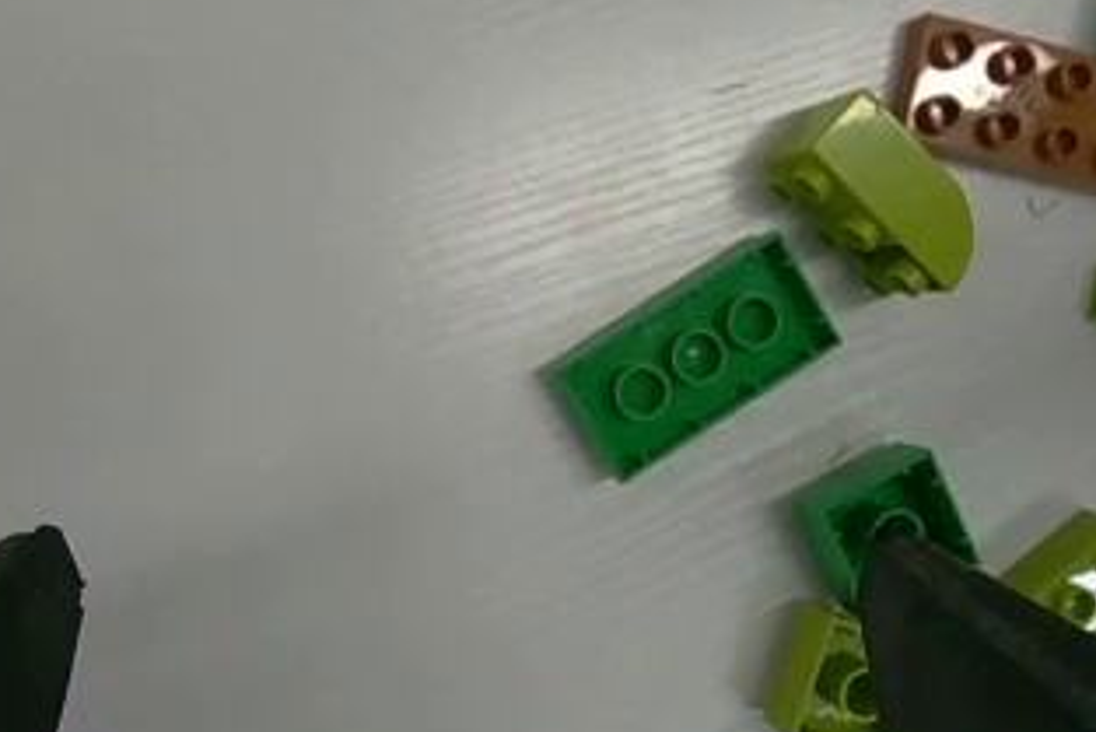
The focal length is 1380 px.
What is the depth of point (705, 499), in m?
0.337
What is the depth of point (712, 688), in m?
0.340
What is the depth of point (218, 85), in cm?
31.2
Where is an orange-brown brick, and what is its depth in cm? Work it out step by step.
Pixel: (989, 96)
Endpoints: (1009, 170), (1039, 40)
Size in the image = sqrt((1039 - 1009)**2 + (170 - 40)**2) = 133 px
True size ~ 3.1 cm
Distance = focal length * true size / size in the image = 1380 * 3.1 / 133 = 32.2 cm
